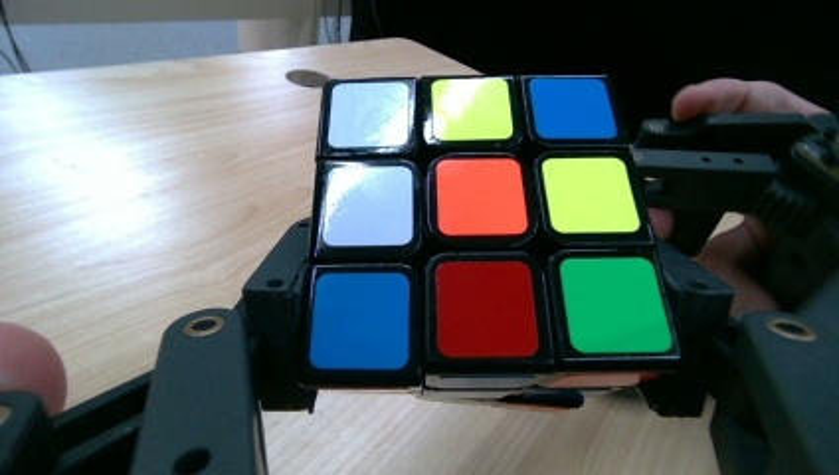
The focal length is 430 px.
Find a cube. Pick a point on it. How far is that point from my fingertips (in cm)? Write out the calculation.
Where the fingertips would meet: pixel (457, 245), depth ≈ 11.2 cm
Cube: pixel (485, 228), depth ≈ 7.7 cm
Ahead = object depth - fingertip depth = 7.7 - 11.2 = -3.5 cm
Right of the fingertips ≈ 0.2 cm
Down from the fingertips ≈ -0.4 cm
Distance = √(ahead² + right² + down²) = √((-3.5)² + 0.2² + (-0.4)²) = 3.5 cm
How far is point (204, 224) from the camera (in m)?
0.258
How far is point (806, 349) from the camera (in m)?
0.060
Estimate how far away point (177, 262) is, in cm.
23.1
